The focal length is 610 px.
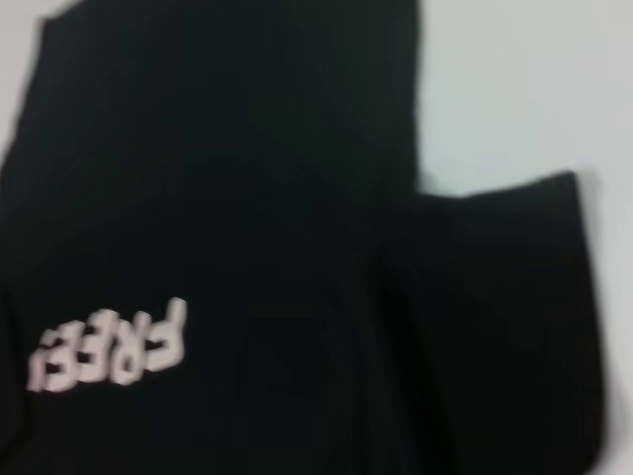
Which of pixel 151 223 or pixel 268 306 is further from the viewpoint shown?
pixel 151 223

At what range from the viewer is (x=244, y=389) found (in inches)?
13.89

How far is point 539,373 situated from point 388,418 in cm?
7.2

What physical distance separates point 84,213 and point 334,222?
29.3 cm

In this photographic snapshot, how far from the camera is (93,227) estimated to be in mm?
533

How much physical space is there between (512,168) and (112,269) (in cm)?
32.3

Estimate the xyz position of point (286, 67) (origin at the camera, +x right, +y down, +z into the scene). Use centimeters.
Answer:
(-2.2, -12.3, 44.6)

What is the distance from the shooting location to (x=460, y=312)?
0.286 meters

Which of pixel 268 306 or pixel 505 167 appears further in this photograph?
pixel 268 306

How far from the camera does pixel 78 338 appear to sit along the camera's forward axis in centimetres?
47.8

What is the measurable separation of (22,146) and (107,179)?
214 mm

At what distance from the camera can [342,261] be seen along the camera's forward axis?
1.118ft

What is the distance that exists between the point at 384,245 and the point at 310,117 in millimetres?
124

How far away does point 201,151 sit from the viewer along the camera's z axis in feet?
1.553

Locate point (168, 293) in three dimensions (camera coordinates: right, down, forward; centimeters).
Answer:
(-10.4, 3.9, 43.1)

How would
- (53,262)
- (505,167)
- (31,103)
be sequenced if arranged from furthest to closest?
(31,103)
(53,262)
(505,167)

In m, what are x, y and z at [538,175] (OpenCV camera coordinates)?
(0.104, -0.029, 0.290)

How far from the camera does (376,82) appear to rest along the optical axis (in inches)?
15.00

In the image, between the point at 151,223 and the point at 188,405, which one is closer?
the point at 188,405

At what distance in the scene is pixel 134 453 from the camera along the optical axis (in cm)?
39.1

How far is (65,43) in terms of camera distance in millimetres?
739

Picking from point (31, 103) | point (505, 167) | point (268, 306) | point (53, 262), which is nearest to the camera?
point (505, 167)

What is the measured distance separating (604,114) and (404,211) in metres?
0.104
